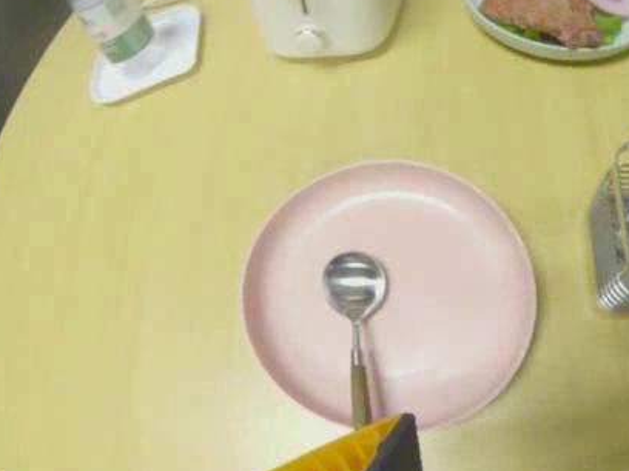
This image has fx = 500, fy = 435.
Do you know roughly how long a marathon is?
About 42 kilometres.

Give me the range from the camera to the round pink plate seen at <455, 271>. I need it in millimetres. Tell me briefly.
Roughly 347 mm.

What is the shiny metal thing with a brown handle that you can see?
It's a spoon.

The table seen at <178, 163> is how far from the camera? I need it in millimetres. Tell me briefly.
That's 464 mm.

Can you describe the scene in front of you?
I'm looking down at a table with a round plate in the middle and a spoon lying on it. Around it are a bottle on a small tray, the lower part of a pale appliance, a dish of food and a metal wire holder. Part of my gripper shows at the bottom edge.

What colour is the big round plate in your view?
Pale pink.

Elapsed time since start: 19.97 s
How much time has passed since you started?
19.97 seconds.

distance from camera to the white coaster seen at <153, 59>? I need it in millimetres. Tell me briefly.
Its depth is about 524 mm.

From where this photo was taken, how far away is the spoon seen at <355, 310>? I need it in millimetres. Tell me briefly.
That's 353 mm.

